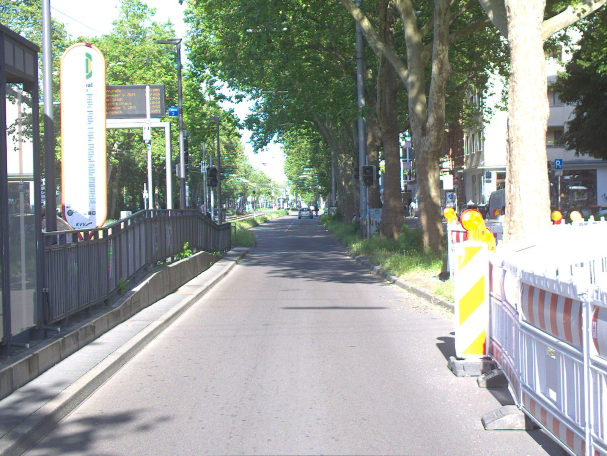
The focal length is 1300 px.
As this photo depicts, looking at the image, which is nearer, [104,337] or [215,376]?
[215,376]

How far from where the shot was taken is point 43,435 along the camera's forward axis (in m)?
8.37

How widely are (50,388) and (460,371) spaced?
13.0ft

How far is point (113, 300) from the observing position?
1614 centimetres

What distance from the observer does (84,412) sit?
9.79 meters

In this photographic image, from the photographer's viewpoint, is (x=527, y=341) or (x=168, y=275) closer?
(x=527, y=341)

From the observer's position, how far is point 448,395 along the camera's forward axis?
10.7 m

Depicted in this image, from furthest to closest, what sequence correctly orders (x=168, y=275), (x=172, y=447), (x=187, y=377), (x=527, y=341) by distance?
(x=168, y=275), (x=187, y=377), (x=527, y=341), (x=172, y=447)

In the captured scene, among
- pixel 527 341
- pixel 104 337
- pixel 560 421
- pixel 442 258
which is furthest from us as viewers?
pixel 442 258

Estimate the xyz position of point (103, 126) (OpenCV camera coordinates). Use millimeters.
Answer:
(-2439, -1231, 15843)

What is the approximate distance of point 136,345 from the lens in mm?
13457

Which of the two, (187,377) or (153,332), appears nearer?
(187,377)

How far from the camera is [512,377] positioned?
10913 millimetres

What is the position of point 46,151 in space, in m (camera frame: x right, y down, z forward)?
(-2.36, -0.69, 11.90)

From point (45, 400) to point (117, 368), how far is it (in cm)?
201

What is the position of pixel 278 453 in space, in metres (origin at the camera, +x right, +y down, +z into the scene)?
(-0.16, 1.40, 8.15)

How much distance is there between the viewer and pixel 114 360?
12236 mm

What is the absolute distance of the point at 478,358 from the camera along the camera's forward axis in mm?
12392

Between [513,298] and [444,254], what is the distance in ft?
54.1

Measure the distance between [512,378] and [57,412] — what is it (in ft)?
12.9

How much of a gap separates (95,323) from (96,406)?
3616 mm

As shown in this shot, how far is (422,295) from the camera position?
22.6 m

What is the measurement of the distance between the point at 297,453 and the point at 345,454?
0.33m
